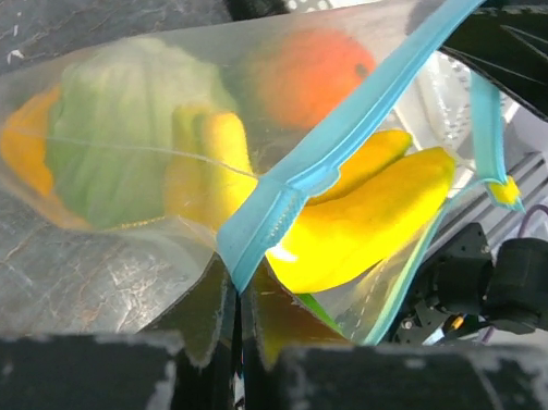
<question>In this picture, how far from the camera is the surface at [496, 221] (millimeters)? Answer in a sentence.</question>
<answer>The surface at [496, 221] has a depth from the camera of 650 millimeters.</answer>
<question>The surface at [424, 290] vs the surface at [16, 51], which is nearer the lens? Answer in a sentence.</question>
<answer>Of the surface at [424, 290] and the surface at [16, 51], the shallower in depth is the surface at [16, 51].</answer>
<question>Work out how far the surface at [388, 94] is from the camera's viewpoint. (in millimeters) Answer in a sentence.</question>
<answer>Along the camera's viewing axis, the surface at [388, 94] is 126 millimeters out.</answer>
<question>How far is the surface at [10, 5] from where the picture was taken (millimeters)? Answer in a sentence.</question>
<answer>In this image, the depth of the surface at [10, 5] is roughly 324 millimeters.</answer>
